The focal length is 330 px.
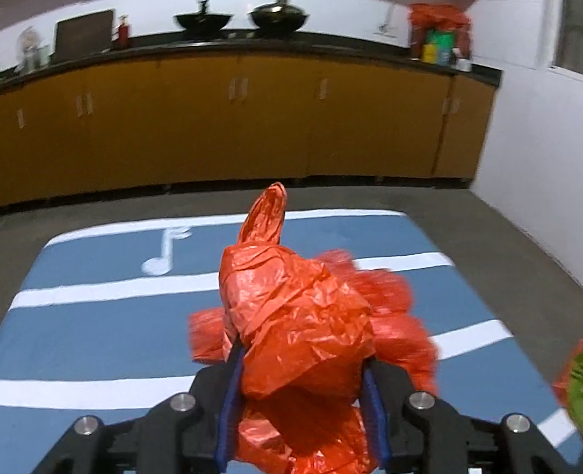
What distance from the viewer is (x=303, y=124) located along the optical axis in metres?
1.568

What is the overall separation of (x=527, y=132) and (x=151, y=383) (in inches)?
79.35

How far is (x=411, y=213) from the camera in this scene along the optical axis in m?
1.606

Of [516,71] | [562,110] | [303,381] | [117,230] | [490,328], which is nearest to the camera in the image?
[303,381]

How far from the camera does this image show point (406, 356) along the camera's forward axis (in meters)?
0.225

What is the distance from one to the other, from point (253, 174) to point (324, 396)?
1.615m

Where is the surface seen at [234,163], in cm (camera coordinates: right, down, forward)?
(-28.5, -36.8, 160.1)

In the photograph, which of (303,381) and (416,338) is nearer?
(303,381)

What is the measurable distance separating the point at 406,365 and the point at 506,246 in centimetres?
155.8

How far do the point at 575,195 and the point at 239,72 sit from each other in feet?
5.650

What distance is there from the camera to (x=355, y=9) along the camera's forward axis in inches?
68.21

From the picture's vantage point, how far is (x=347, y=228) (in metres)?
0.445

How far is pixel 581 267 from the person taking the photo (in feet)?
3.809

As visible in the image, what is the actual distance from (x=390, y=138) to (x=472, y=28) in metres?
1.150

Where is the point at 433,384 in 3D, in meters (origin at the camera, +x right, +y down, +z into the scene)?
(0.115, 0.118, 0.230)

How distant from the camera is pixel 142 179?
1528mm

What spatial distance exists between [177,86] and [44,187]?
0.886m

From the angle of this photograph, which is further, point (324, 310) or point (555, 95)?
point (555, 95)

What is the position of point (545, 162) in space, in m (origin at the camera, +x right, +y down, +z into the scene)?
(1.344, -0.429, 1.352)

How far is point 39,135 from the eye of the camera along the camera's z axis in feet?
4.084

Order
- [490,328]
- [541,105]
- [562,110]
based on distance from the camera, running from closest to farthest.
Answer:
[490,328], [562,110], [541,105]

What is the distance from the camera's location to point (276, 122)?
153.6 cm
